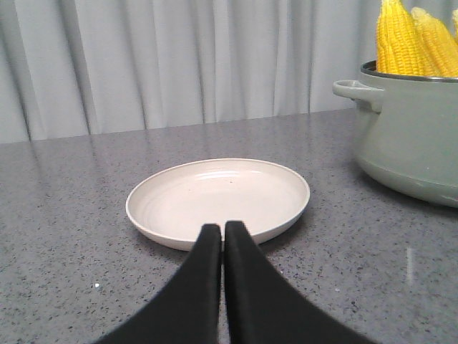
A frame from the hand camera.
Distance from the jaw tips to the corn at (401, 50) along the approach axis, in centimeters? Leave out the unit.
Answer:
31.1
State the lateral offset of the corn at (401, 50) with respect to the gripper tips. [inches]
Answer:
8.1 to the right
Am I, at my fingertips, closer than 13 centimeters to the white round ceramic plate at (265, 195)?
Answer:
No
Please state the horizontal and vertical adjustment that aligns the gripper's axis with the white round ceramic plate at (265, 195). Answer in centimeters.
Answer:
5.6 to the right, 12.0 down
